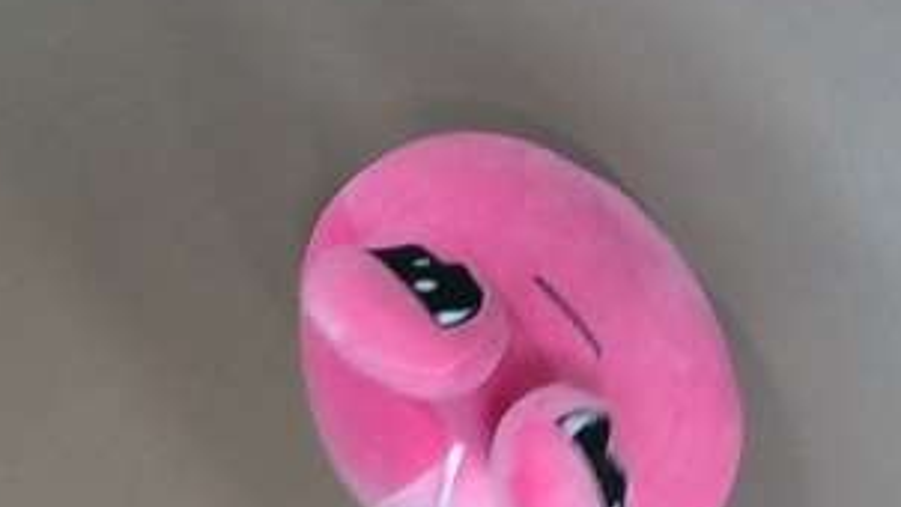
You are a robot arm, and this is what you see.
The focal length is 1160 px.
So which one is bigger in real life, the ear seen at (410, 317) or the pink toy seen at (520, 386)?
[1] the pink toy
[2] the ear
[1]
Camera directions only: what left/right, up/down and forward/back move takes the pink toy seen at (520, 386) to the ear seen at (410, 317)?
[1] 1.2 inches left, then 1.0 inches down, then 1.5 inches back
[2] 1.2 inches right, then 1.0 inches up, then 1.5 inches back
[3] 1.2 inches right, then 1.0 inches down, then 1.5 inches back
[4] 1.2 inches left, then 1.0 inches up, then 1.5 inches back
[4]
